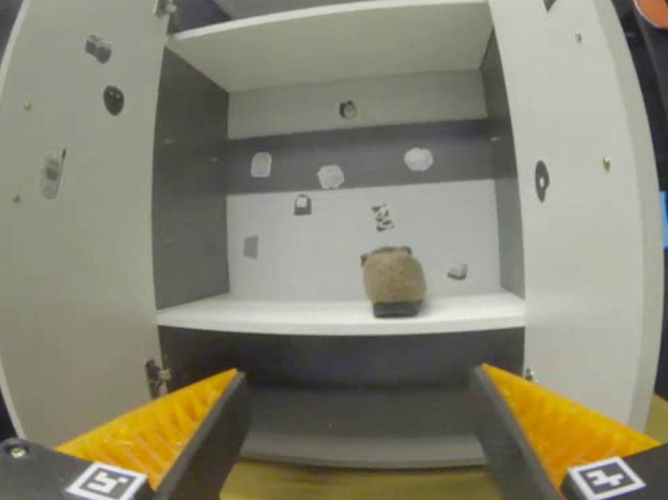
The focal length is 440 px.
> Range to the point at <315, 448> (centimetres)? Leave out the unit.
51.6
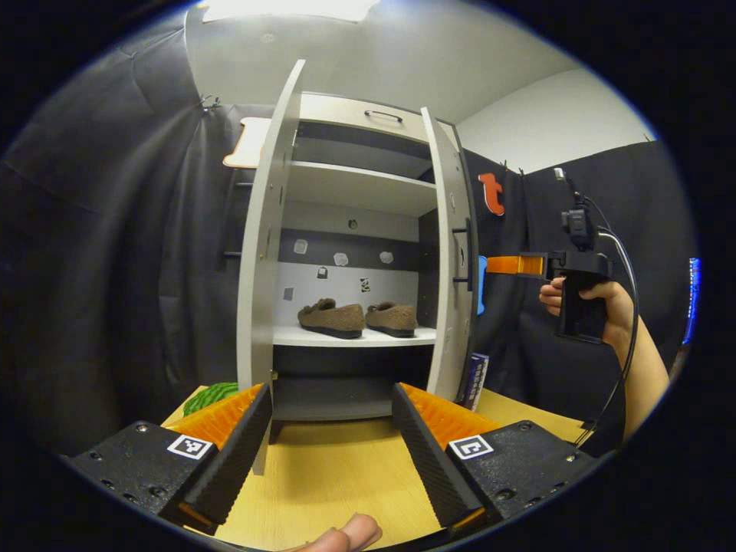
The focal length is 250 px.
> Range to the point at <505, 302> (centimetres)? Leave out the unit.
99.0
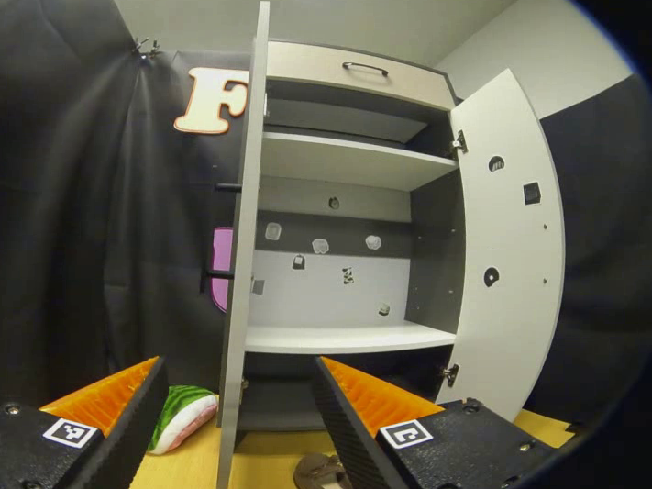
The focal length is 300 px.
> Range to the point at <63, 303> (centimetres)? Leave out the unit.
43.7
